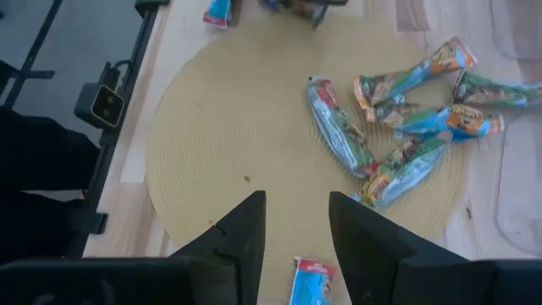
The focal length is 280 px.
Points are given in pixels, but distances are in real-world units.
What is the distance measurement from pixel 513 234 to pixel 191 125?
0.37 meters

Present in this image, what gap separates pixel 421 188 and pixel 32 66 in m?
2.24

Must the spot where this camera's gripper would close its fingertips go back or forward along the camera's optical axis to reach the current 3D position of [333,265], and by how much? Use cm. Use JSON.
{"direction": "forward", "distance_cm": 16.6}

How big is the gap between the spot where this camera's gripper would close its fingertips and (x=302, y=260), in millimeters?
182

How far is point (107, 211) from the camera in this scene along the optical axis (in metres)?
0.34

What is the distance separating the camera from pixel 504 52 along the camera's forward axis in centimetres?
32.9

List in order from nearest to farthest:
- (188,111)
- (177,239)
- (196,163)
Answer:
(177,239), (196,163), (188,111)

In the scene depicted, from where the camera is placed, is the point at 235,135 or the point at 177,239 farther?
the point at 235,135

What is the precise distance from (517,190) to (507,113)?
0.288 ft

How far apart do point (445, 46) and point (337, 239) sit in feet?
1.02

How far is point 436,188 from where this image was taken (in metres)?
0.29

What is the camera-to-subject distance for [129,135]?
367 mm

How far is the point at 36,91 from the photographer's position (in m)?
1.60

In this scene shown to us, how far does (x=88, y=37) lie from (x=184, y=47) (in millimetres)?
1748

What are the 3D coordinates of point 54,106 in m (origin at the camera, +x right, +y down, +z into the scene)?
(-1.239, -0.275, 1.547)

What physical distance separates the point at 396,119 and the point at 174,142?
26.6 centimetres

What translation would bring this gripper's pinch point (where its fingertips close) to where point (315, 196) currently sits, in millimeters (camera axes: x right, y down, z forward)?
(36, 27, 193)

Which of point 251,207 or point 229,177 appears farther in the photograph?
point 229,177

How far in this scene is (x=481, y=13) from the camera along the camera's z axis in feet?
1.16

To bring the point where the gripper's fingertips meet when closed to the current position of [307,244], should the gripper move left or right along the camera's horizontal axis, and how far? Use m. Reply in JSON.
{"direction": "right", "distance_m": 0.026}

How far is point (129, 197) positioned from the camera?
336 millimetres

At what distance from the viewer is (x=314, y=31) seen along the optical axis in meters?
0.38

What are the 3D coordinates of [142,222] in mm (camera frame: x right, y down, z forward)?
(-153, 80, 323)

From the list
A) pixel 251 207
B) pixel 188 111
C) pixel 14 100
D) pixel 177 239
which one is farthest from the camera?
pixel 14 100

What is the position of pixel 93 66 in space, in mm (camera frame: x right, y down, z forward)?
(-1059, -522, 1612)

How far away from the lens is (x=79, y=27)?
1753 millimetres

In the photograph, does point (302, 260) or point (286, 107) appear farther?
point (286, 107)
